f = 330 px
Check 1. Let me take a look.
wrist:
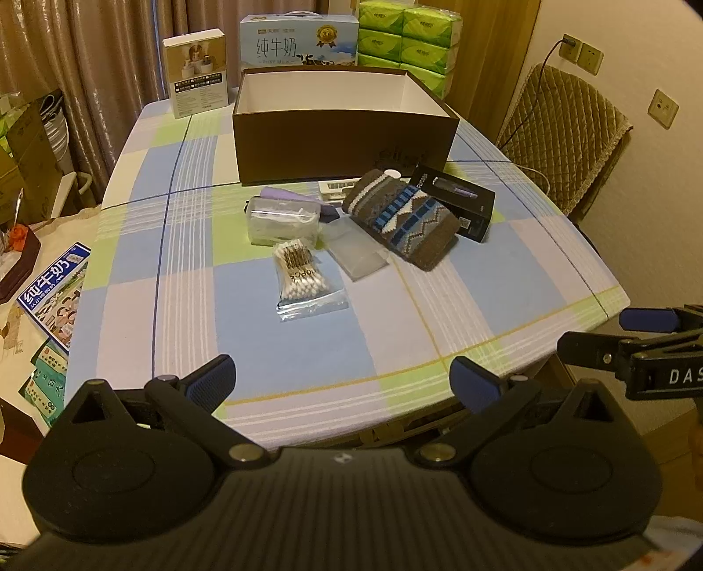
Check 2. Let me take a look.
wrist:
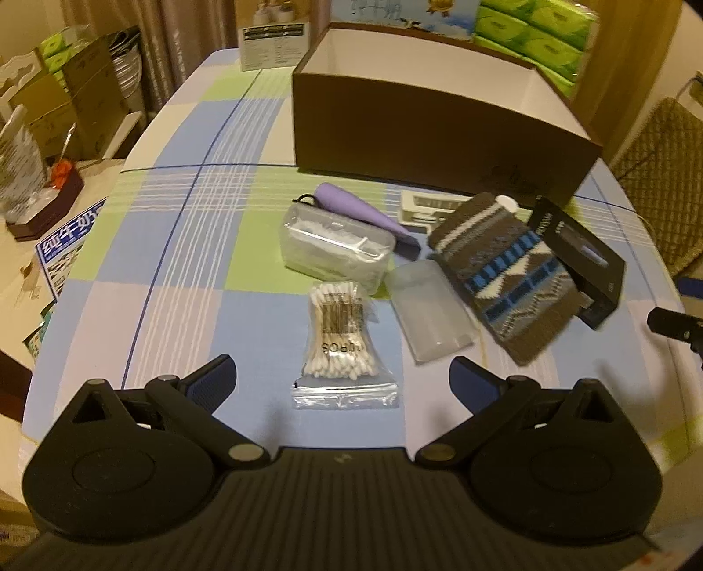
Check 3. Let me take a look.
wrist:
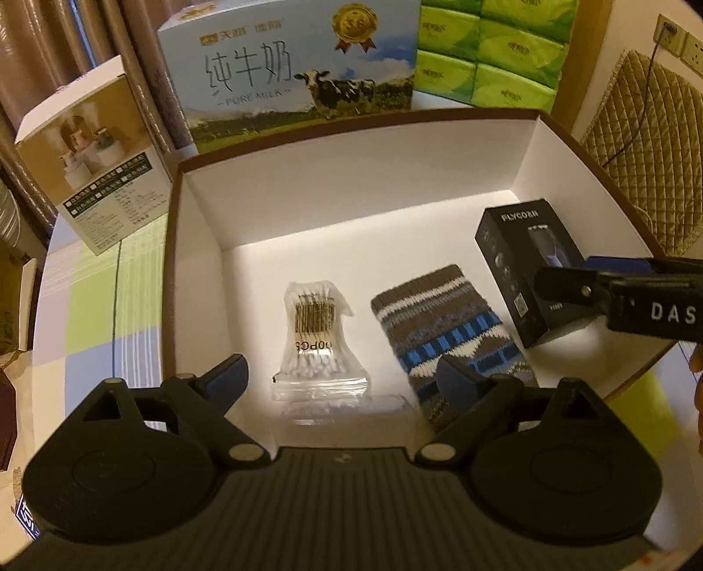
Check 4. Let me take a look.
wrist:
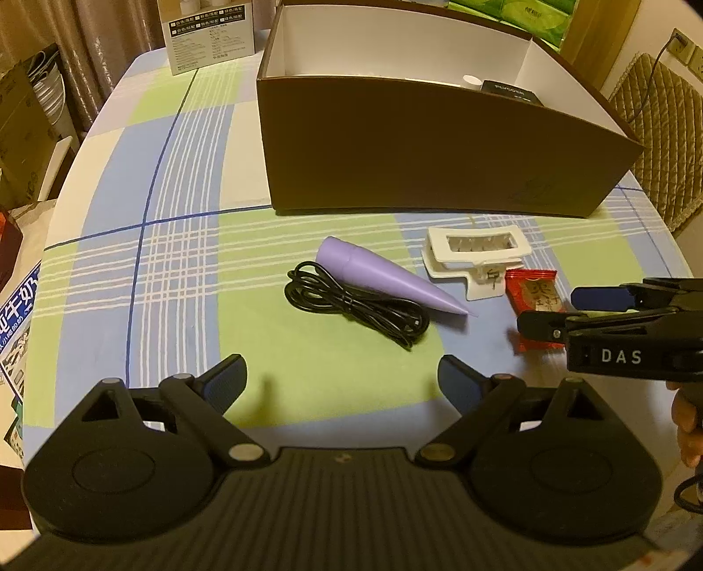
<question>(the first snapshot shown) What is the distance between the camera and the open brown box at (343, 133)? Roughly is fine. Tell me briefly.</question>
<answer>The camera is 44 cm from the open brown box at (343, 133).</answer>
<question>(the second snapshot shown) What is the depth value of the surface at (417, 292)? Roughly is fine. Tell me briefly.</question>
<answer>The depth is 26 cm.</answer>
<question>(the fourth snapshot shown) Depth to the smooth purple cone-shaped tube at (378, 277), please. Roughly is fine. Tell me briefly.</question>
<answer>The camera is 21 cm from the smooth purple cone-shaped tube at (378, 277).</answer>
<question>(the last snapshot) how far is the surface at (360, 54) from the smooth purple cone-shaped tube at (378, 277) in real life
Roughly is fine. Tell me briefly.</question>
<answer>They're about 32 cm apart.</answer>
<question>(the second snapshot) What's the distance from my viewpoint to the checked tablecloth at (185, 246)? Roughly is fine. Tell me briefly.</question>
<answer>Its depth is about 29 cm.</answer>
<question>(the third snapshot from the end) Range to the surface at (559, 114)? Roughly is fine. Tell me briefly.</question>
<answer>Depth: 34 cm.</answer>
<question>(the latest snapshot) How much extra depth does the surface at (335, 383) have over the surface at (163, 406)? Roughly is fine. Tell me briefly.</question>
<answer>Looks like 12 cm.</answer>
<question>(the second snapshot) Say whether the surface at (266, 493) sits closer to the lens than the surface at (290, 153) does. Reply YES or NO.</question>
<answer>YES.</answer>
